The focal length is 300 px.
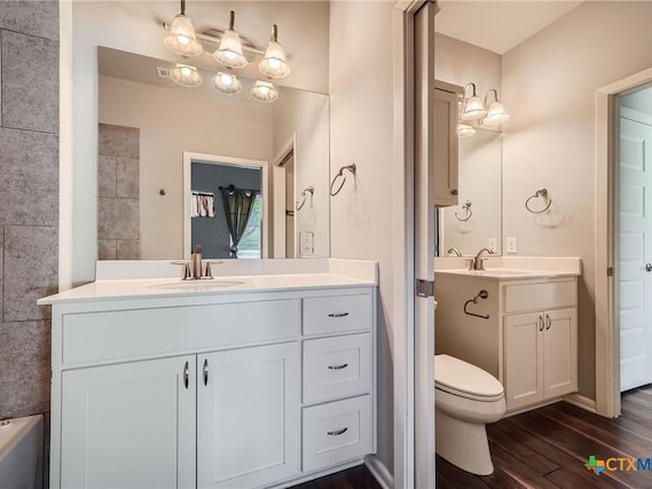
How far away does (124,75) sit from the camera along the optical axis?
4.67 feet

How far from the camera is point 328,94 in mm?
1860

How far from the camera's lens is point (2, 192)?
1.13m

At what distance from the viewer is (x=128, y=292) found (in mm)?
1004

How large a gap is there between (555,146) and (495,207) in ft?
1.88

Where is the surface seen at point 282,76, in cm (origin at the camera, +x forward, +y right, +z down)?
(172, -26, -98)

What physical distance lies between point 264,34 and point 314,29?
1.09 feet

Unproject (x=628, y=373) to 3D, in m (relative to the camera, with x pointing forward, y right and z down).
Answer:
(2.14, 2.11, 0.90)

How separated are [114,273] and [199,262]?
0.39m

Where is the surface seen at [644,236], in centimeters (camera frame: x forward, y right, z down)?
(226, 234, -6)

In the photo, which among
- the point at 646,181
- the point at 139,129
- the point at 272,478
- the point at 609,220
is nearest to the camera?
the point at 272,478

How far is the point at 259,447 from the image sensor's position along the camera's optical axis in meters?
1.10

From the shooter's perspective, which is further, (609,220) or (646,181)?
(646,181)

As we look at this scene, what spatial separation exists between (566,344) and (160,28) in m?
2.99

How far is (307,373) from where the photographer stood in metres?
1.18

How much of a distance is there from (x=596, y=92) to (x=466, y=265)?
1356 mm

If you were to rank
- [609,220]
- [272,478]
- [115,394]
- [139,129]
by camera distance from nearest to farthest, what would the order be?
[115,394] → [272,478] → [139,129] → [609,220]

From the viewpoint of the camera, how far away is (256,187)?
1.70 meters

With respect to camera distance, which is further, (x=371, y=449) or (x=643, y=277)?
(x=643, y=277)

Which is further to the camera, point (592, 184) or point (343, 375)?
point (592, 184)

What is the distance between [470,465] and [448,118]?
6.16ft

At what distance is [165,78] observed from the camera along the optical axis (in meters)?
1.50

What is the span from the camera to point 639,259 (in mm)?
2239
